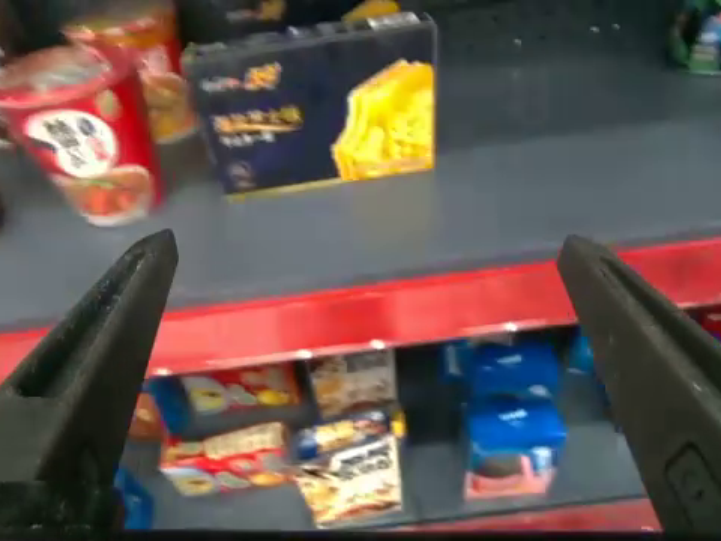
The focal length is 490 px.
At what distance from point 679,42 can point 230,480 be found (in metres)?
0.638

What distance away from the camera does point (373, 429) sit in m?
0.488

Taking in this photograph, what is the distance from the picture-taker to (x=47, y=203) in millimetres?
363

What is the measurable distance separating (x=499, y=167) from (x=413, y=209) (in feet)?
0.259

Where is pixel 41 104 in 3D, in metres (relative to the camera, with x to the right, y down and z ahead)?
(-0.179, -0.093, 0.264)

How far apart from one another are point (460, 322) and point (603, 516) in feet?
1.461

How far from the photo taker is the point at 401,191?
0.341 m

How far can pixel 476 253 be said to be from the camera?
29.0 centimetres

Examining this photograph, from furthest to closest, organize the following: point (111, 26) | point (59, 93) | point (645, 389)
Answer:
point (111, 26), point (59, 93), point (645, 389)

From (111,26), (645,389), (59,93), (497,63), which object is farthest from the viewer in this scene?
(497,63)

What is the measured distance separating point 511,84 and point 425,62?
0.602 ft

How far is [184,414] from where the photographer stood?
2.127 feet

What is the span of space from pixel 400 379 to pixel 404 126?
43.0cm

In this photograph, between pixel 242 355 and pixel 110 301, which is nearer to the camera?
pixel 110 301

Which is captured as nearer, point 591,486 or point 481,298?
point 481,298

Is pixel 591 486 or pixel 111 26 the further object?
pixel 591 486

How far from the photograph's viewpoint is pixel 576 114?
409mm

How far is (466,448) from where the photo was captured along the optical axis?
1.751 ft

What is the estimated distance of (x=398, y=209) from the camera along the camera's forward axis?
0.325 metres

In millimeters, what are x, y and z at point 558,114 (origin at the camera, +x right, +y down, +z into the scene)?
(159, -126, 411)

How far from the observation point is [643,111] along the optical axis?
40.7 centimetres

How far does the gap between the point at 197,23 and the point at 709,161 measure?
1.344 feet

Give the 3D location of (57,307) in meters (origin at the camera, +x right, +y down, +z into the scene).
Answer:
(-0.179, 0.022, 0.279)
